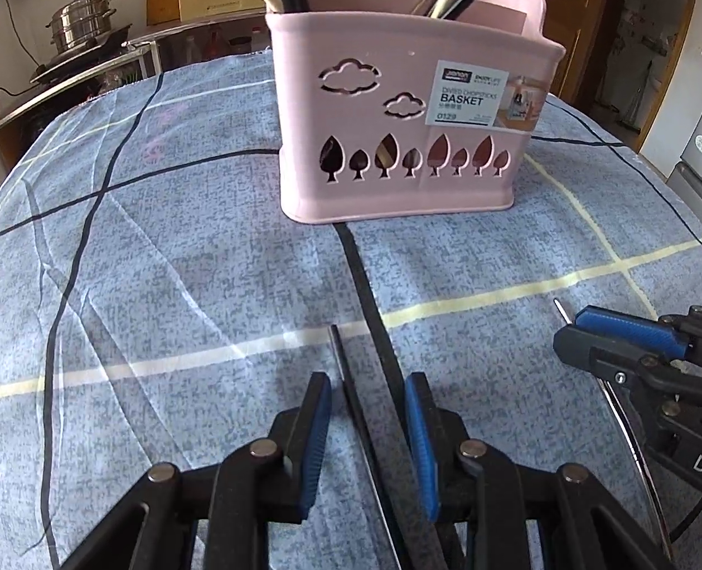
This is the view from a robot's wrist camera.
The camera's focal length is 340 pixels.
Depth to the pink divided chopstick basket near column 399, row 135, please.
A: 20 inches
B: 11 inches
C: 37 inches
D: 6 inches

D

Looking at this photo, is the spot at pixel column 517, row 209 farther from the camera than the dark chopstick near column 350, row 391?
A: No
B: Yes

B

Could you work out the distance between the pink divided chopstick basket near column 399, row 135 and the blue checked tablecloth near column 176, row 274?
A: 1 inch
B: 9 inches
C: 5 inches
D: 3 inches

C

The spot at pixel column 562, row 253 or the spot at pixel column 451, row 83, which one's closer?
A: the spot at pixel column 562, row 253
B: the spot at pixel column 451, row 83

B

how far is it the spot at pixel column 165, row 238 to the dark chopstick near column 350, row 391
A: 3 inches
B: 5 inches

B

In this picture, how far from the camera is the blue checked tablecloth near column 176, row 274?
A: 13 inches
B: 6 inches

B

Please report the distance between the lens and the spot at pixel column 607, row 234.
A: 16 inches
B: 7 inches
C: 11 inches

B

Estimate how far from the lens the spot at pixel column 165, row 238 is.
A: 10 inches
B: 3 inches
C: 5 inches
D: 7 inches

D

